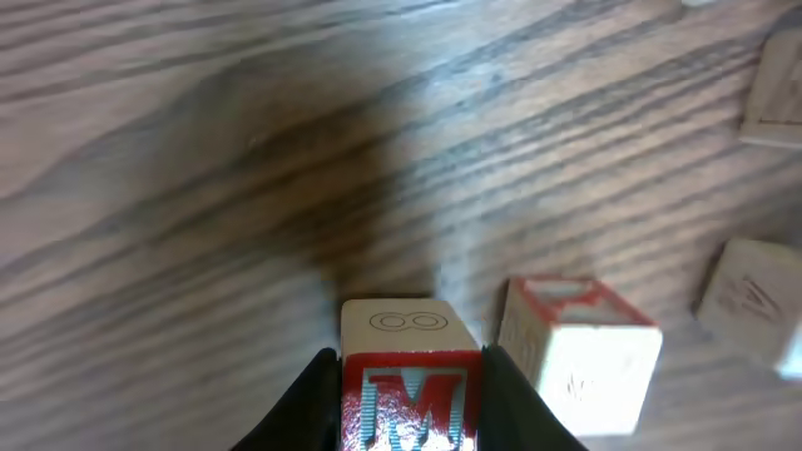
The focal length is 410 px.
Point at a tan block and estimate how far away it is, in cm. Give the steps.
Location: (752, 298)
Edges: (748, 239), (748, 355)
Apparent size = 355 − 239 = 116 px
Physical size ≈ 3.5 cm
Depth = focal length × physical size ÷ apparent size = 410 × 3.5 ÷ 116 = 12.4 cm
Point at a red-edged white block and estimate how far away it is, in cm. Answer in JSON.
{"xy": [579, 353], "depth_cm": 9.8}
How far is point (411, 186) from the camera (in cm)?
11.3
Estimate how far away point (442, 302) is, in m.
0.115
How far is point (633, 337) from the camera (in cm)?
9.9
